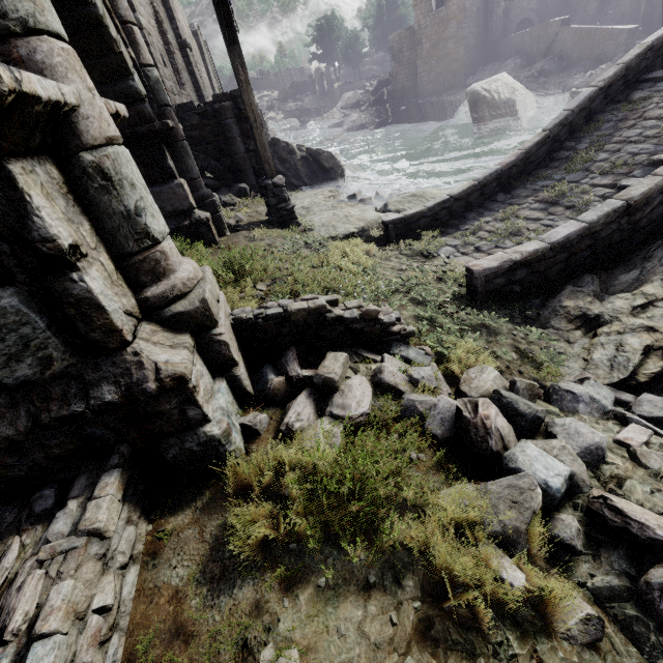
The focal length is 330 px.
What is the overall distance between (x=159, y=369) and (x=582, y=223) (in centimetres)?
665

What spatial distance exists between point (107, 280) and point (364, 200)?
11.8m

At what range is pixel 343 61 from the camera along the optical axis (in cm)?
6738

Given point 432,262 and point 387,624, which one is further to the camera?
point 432,262

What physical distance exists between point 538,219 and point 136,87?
8330 millimetres

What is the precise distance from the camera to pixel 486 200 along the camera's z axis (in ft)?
29.4

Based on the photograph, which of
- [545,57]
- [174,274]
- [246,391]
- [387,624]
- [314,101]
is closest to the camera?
[387,624]

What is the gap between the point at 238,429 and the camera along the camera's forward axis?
3.09 meters

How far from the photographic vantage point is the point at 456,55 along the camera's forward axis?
34812 millimetres

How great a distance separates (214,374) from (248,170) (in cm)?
1038

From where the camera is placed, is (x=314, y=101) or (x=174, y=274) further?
(x=314, y=101)

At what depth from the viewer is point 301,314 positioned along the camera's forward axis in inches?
144

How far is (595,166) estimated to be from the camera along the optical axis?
7.59 meters

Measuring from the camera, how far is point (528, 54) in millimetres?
30906

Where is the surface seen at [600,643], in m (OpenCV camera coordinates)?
(1.63, 1.89, 2.01)

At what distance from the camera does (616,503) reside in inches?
93.6

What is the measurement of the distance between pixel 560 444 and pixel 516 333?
2.58 m

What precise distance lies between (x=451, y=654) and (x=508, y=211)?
8.52 metres

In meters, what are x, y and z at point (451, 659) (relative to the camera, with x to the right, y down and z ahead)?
(0.68, 1.85, 1.88)

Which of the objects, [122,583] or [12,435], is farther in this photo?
[12,435]

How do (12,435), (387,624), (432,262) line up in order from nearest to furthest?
1. (387,624)
2. (12,435)
3. (432,262)

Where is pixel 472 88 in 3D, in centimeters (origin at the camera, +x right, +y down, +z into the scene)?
(1012, -1739, 2373)

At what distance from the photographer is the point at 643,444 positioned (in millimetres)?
3059
